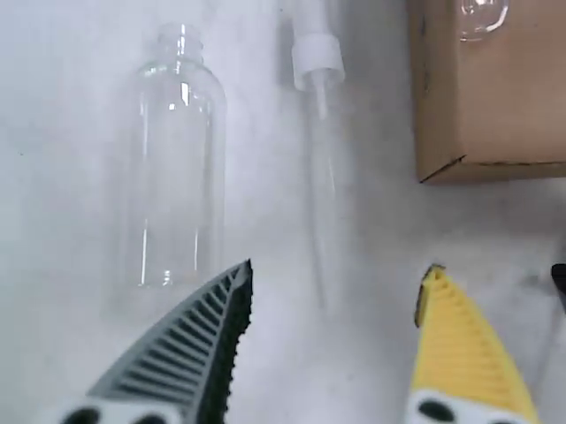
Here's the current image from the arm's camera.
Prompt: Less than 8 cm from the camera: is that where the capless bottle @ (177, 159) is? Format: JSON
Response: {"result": false}

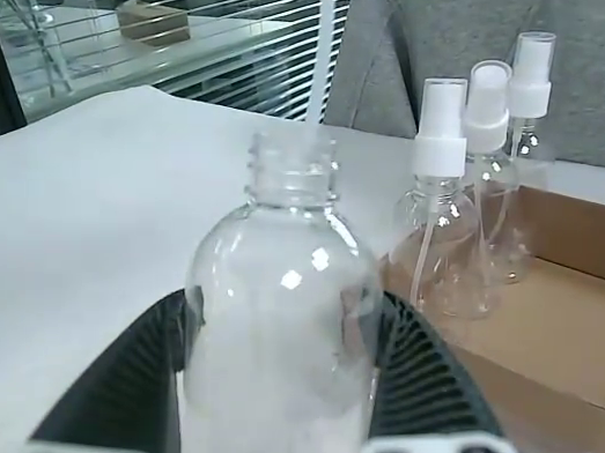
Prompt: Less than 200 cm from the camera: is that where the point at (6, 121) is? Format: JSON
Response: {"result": true}

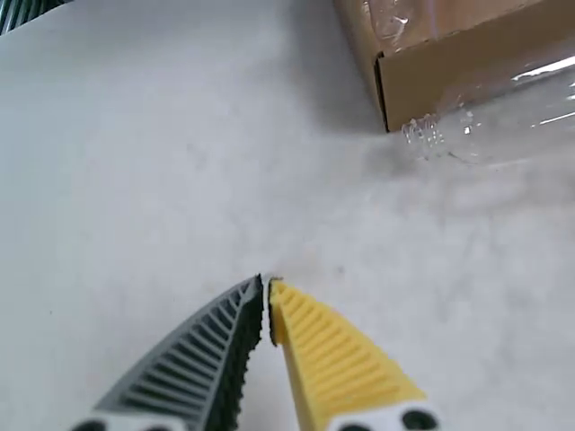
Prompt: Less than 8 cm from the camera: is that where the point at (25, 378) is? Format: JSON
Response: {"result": false}

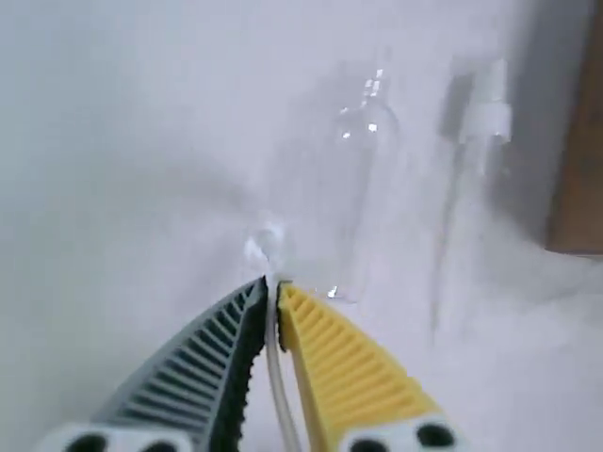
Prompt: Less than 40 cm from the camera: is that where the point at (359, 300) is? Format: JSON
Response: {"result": true}

